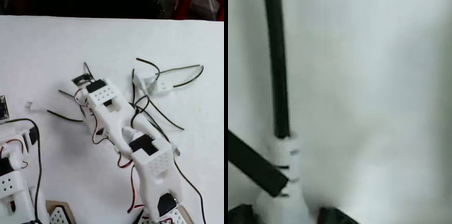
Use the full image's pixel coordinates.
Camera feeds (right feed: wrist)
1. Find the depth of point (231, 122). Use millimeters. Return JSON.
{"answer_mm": 115}
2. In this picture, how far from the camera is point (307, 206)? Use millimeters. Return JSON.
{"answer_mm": 129}
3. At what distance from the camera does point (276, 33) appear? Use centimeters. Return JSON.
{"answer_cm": 9.9}
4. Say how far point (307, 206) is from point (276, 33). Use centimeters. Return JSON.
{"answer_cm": 5.3}
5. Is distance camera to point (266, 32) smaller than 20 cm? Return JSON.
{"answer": true}
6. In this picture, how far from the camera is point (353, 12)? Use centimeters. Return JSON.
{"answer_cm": 10.5}
